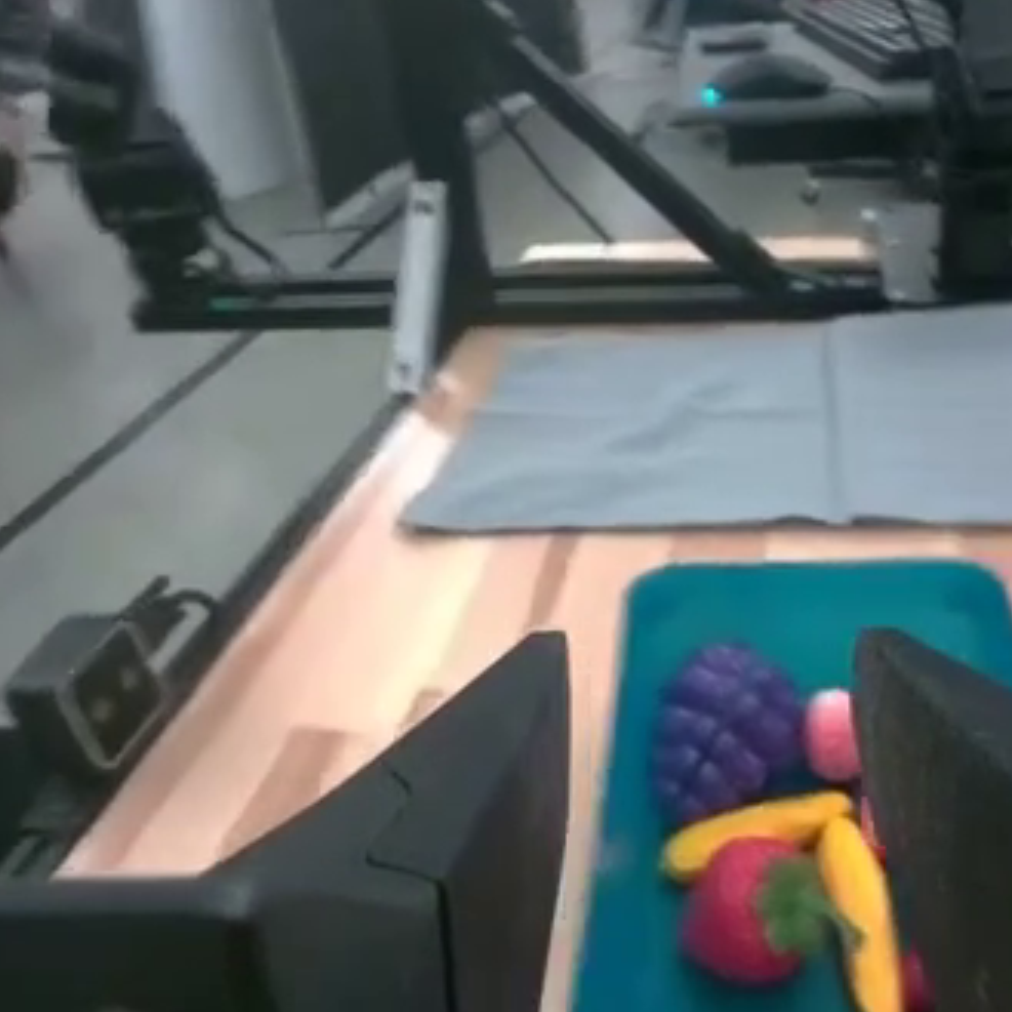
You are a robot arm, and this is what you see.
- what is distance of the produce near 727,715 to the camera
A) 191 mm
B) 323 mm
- B) 323 mm
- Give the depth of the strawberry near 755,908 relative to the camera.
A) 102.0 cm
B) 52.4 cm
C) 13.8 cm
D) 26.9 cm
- D) 26.9 cm
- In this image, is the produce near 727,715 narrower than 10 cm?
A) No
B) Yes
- B) Yes
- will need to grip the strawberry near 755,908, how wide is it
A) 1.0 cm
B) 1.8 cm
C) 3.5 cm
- C) 3.5 cm
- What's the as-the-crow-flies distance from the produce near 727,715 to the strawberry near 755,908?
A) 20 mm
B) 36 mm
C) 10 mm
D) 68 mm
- D) 68 mm
